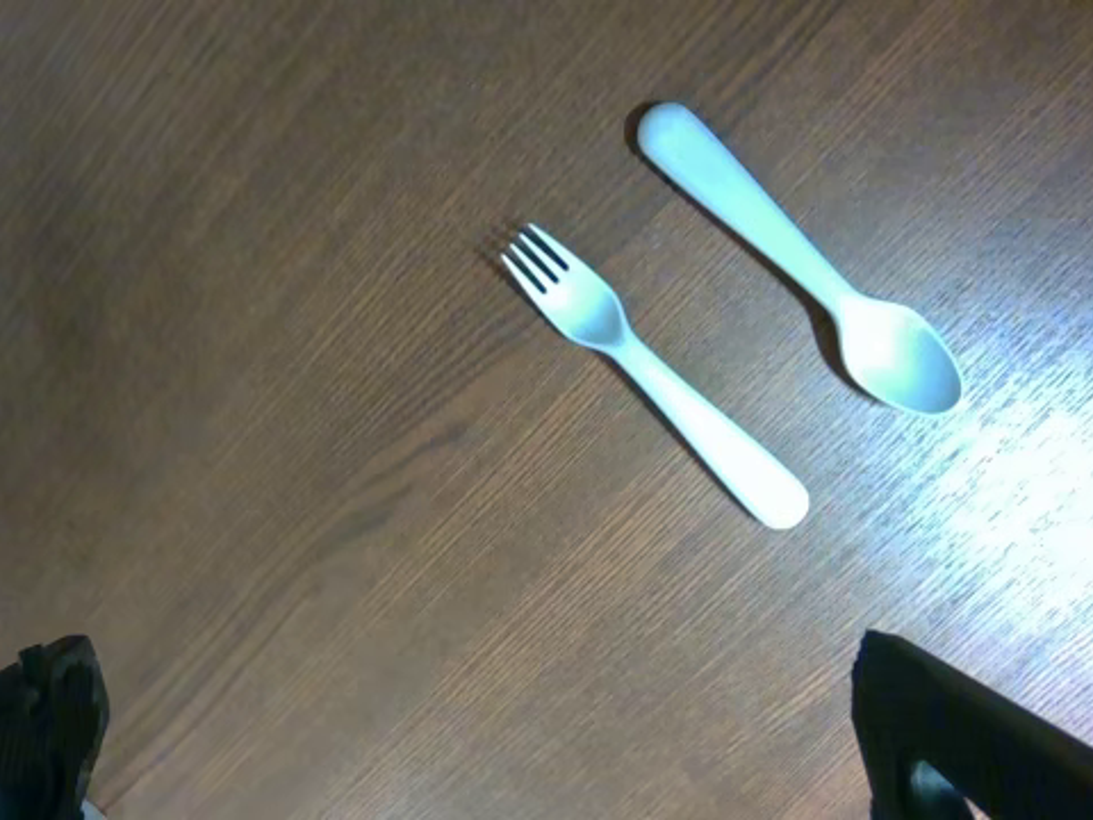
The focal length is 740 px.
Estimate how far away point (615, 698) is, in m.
0.321
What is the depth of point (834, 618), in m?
0.308
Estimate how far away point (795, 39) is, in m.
0.276
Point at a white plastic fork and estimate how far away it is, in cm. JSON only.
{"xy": [574, 299], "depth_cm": 29.2}
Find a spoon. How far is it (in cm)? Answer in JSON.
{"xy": [900, 363], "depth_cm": 28.4}
